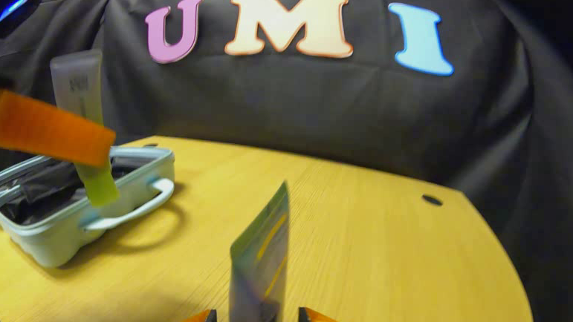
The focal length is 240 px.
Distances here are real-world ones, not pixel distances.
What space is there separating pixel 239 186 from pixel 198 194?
86mm

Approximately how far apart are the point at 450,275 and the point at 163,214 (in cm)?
44.4

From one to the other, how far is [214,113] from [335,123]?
0.38 m

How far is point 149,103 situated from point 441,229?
3.254ft

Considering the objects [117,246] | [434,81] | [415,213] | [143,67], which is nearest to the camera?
[117,246]

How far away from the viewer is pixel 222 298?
18.9 centimetres

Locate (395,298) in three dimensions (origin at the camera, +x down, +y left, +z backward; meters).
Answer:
(0.164, -0.130, -0.203)

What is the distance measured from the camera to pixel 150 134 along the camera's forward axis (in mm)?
825

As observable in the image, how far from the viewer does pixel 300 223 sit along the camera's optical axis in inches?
13.70

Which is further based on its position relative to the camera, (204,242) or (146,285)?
(204,242)

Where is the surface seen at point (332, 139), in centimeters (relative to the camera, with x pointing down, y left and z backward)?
(-7.5, -13.3, -67.8)

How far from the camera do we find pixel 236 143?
0.76 metres

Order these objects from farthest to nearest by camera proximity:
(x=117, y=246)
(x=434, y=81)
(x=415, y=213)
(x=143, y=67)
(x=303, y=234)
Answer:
(x=143, y=67), (x=434, y=81), (x=415, y=213), (x=303, y=234), (x=117, y=246)

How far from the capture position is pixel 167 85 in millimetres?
739

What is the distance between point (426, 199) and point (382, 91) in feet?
1.12

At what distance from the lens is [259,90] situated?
2.245 feet

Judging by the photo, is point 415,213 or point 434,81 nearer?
point 415,213

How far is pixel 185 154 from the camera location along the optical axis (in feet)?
2.05

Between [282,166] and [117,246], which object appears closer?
[117,246]

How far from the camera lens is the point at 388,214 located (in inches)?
15.95

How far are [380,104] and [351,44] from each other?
216 millimetres

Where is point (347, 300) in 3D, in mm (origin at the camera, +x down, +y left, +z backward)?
(160, -69, -202)

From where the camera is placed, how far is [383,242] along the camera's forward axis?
1.031 ft
